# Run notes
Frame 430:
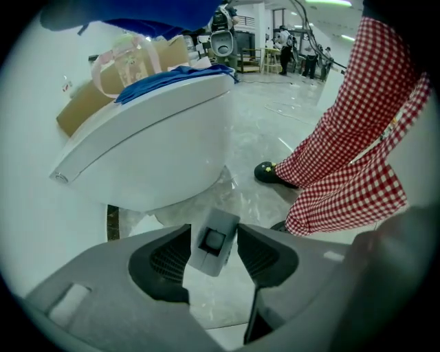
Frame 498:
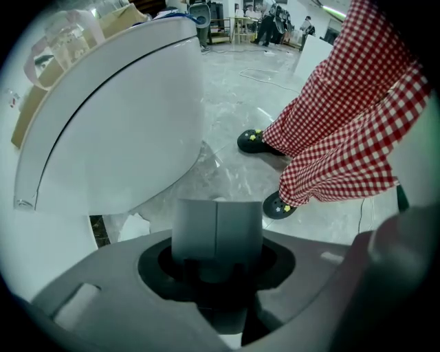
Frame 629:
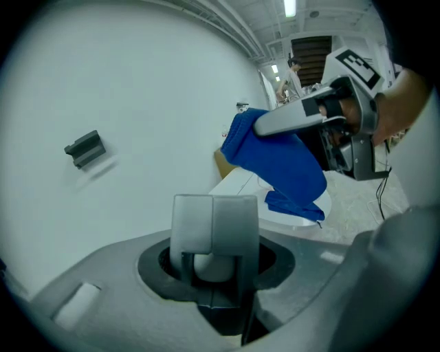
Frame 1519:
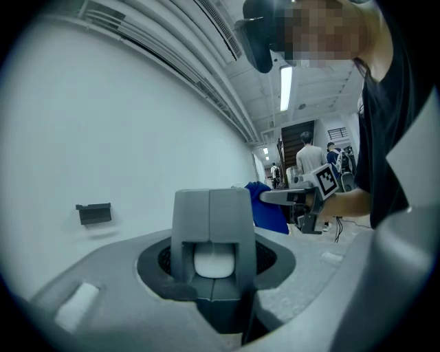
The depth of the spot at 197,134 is 48.4 inches.
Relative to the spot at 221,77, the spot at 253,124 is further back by 71.9 inches.
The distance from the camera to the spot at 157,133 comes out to 29.7 inches.
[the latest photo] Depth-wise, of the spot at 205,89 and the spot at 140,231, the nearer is the spot at 140,231.
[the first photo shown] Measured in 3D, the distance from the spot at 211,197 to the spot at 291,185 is 16.4 inches.
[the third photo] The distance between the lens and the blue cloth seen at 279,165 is 4.8 inches.
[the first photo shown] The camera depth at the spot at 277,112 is 32.0 inches.
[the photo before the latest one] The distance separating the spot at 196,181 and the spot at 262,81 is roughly 161.4 inches.
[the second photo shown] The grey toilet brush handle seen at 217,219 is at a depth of 2.7 inches.
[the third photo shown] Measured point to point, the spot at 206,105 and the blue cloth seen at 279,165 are 39.5 inches apart.
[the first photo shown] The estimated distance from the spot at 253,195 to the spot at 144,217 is 24.2 inches.
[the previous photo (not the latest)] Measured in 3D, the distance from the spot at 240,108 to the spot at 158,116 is 48.1 inches.
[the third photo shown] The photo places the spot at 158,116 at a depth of 22.2 inches.
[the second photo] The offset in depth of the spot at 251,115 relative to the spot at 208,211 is 19.0 inches.
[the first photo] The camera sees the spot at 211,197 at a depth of 20.5 inches.
